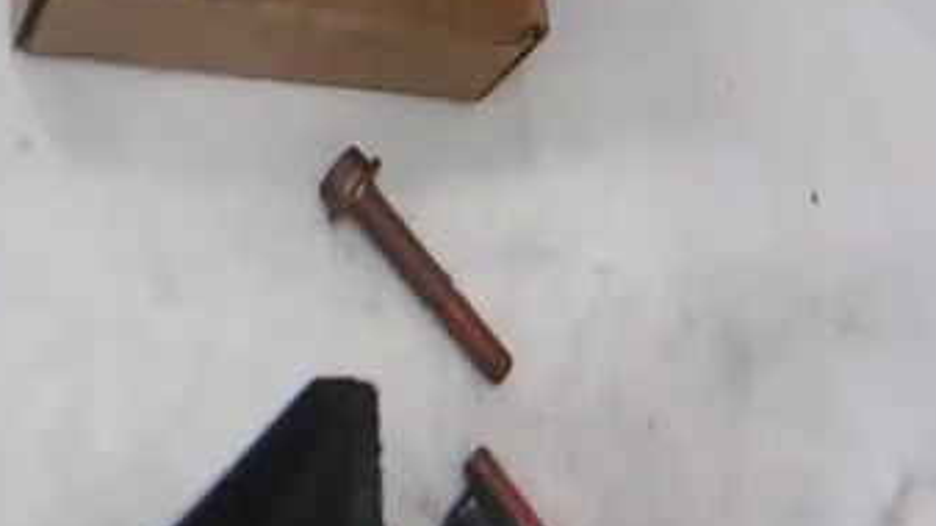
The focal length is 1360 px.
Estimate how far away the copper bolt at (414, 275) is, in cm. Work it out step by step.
Real span ≈ 6.5 cm
Edge pixels: (338, 165), (488, 381)
Span in pixels = √((488 - 338)² + (381 - 165)²) = 263 px
Distance = focal length × real span / span in pixels = 1360 × 6.5 / 263 = 33.6 cm
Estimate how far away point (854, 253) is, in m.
0.45
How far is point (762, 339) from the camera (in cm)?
40.6
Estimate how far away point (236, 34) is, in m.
0.32
